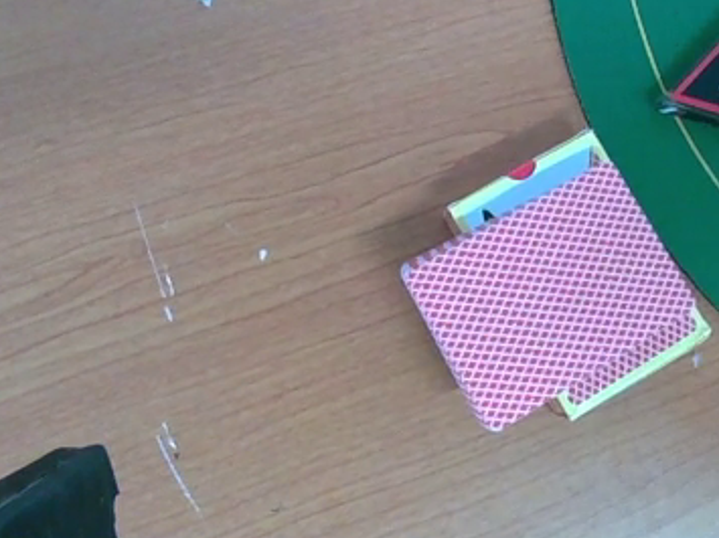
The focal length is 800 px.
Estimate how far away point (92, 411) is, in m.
0.283
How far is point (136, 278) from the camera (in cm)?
29.4
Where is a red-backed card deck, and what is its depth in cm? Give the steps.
Position in the image: (545, 304)
Endpoints: (444, 357), (658, 243)
Size in the image = sqrt((658 - 444)^2 + (357 - 243)^2) = 242 px
True size: about 9.0 cm
Depth = focal length * true size / size in the image = 800 * 9.0 / 242 = 29.8 cm
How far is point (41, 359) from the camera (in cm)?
28.4
